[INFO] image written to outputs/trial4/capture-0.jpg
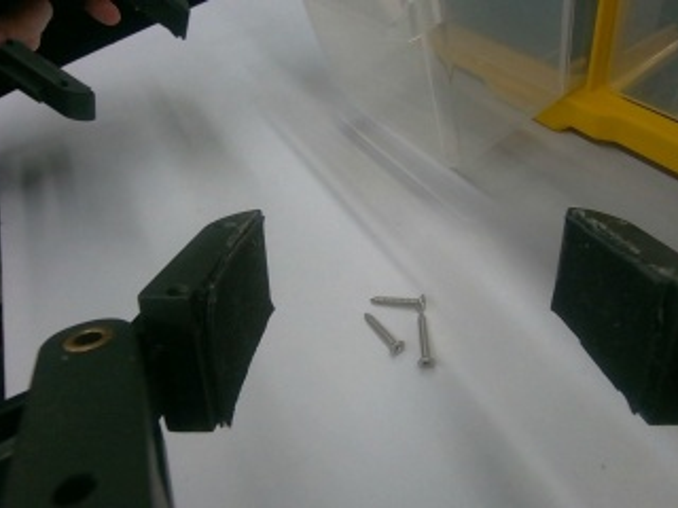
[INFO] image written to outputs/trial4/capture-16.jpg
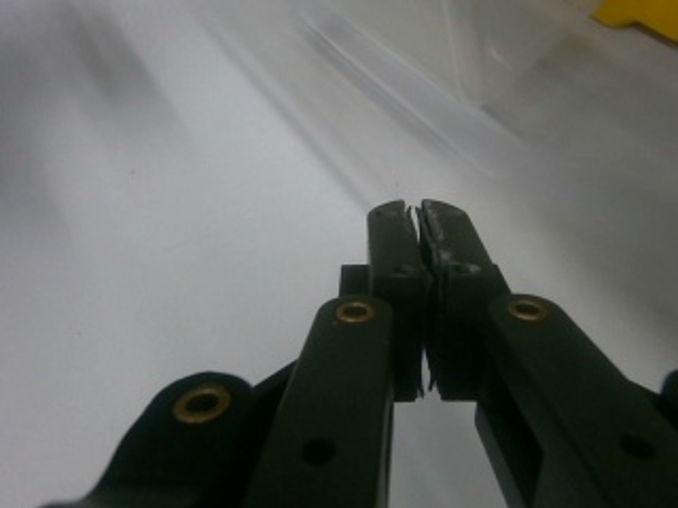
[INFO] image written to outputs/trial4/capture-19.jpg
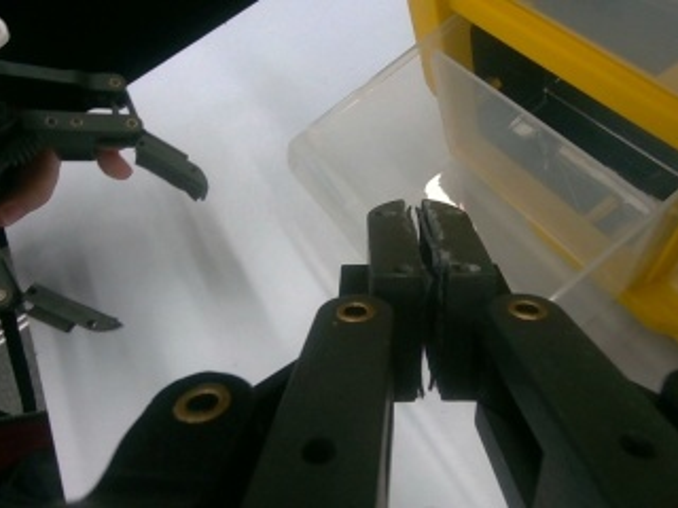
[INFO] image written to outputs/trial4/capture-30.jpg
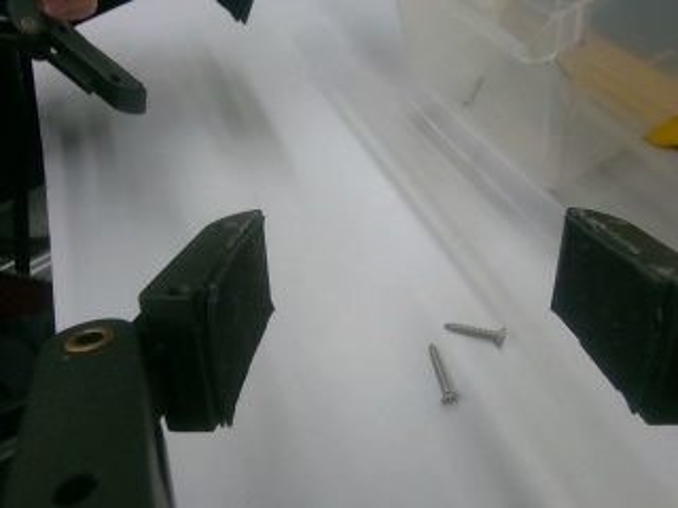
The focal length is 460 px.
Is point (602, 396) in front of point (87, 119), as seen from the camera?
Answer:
Yes
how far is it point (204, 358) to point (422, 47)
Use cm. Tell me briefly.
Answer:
The distance separating point (204, 358) and point (422, 47) is roughly 21.3 cm.
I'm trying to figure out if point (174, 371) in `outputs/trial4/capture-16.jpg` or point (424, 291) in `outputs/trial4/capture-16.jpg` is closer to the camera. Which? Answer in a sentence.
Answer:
Of point (174, 371) in `outputs/trial4/capture-16.jpg` and point (424, 291) in `outputs/trial4/capture-16.jpg`, nearest the camera position is point (424, 291) in `outputs/trial4/capture-16.jpg`.
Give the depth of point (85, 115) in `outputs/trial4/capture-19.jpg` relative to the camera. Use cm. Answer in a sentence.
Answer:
Seen from the camera, point (85, 115) in `outputs/trial4/capture-19.jpg` lies at a depth of 23.3 cm.
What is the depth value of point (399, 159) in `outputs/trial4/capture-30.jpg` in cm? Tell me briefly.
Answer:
From the lens, point (399, 159) in `outputs/trial4/capture-30.jpg` is about 24.6 cm away.
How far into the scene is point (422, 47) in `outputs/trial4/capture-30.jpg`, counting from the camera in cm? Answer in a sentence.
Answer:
Looking through the camera, point (422, 47) in `outputs/trial4/capture-30.jpg` is about 23.5 cm away.
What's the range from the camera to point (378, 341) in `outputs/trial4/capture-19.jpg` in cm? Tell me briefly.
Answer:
Point (378, 341) in `outputs/trial4/capture-19.jpg` sits 6.9 cm from the camera.
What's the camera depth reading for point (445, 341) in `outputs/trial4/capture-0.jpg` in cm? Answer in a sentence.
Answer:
From where the picture was taken, point (445, 341) in `outputs/trial4/capture-0.jpg` is about 18.1 cm away.
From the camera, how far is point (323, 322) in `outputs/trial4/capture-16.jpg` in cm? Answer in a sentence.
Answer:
Along the camera's viewing axis, point (323, 322) in `outputs/trial4/capture-16.jpg` is 7.4 cm out.
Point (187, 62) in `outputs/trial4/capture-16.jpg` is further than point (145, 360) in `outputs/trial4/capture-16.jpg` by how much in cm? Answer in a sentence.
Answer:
Point (187, 62) in `outputs/trial4/capture-16.jpg` is more remote from the camera than point (145, 360) in `outputs/trial4/capture-16.jpg` by 6.1 cm.
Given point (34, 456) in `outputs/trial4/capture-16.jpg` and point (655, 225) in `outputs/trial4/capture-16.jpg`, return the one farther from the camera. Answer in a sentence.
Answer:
Comparing point (655, 225) in `outputs/trial4/capture-16.jpg` and point (34, 456) in `outputs/trial4/capture-16.jpg`, the more distant object is point (34, 456) in `outputs/trial4/capture-16.jpg`.
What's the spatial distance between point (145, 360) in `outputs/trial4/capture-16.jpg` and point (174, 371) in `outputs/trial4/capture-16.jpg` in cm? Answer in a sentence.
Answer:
The straight-line distance between point (145, 360) in `outputs/trial4/capture-16.jpg` and point (174, 371) in `outputs/trial4/capture-16.jpg` is 1.4 cm.
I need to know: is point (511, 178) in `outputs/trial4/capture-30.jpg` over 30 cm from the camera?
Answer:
No
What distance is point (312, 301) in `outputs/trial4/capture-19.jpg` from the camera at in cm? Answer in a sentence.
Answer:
The photo places point (312, 301) in `outputs/trial4/capture-19.jpg` at a depth of 27.5 cm.
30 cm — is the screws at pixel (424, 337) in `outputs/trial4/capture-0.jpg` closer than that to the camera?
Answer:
Yes
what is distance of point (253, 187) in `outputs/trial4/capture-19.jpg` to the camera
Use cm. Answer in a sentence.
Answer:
Looking through the camera, point (253, 187) in `outputs/trial4/capture-19.jpg` is about 33.3 cm away.
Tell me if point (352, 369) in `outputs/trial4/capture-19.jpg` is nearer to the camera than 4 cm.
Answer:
No
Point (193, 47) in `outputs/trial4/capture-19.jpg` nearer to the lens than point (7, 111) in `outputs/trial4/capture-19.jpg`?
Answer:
No
